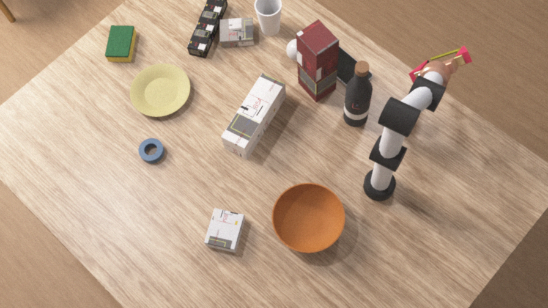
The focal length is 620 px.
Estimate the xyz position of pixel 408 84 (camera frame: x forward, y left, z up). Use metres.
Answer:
(1.549, -0.338, 0.175)

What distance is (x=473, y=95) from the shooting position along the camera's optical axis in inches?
92.20

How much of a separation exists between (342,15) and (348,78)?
1.043 meters

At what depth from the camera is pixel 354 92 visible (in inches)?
54.06

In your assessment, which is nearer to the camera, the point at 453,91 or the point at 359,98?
the point at 359,98

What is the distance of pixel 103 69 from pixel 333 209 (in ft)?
2.338

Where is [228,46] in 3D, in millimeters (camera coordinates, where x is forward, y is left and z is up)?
(1624, 120, 283)

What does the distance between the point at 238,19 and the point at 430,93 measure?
62.5 cm

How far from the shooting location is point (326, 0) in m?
2.561

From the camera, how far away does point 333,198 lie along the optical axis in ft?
4.603

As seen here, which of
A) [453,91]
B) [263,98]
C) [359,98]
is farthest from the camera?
[453,91]

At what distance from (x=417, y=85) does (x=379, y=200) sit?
0.314 metres

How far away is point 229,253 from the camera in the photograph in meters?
1.400

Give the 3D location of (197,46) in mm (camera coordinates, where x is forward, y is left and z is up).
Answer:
(1589, 196, 278)

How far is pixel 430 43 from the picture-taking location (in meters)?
2.448

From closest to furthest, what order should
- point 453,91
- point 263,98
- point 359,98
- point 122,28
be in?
point 359,98 < point 263,98 < point 122,28 < point 453,91

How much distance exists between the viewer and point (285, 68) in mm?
1589

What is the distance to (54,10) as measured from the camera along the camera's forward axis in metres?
2.622

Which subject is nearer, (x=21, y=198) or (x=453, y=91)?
(x=21, y=198)

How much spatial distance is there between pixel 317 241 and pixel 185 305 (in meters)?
0.326

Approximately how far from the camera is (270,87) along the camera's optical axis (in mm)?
1490

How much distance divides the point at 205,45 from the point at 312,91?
309 millimetres
